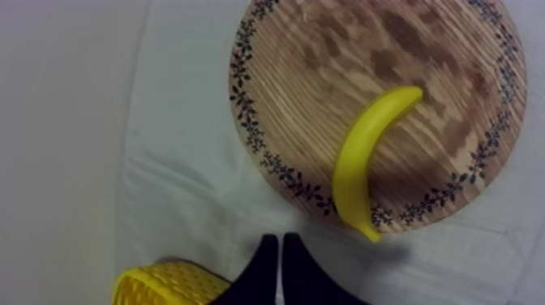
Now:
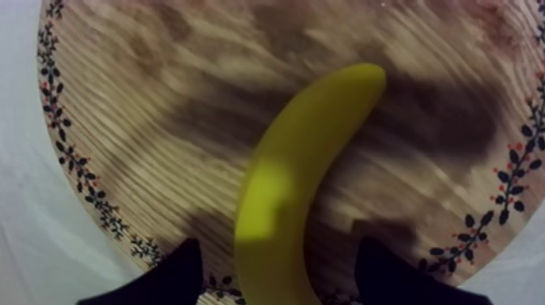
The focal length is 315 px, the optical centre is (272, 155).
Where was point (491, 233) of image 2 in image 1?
[465, 187]
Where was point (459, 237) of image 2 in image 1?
[447, 184]
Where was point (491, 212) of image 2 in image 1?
[466, 174]
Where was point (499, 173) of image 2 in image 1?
[471, 153]
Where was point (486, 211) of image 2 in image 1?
[463, 173]
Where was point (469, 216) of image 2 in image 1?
[453, 174]
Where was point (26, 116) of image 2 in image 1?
[192, 57]
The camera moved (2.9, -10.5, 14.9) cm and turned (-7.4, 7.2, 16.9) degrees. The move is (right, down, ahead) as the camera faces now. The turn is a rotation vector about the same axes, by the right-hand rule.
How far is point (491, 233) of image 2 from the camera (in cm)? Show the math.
Match in image 1: (465, 187)
Lens distortion: too large to triangulate
Estimated depth: about 15.7 cm
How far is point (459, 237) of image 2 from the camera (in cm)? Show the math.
Match in image 1: (447, 184)
Lens distortion: too large to triangulate
Estimated depth: about 16.3 cm
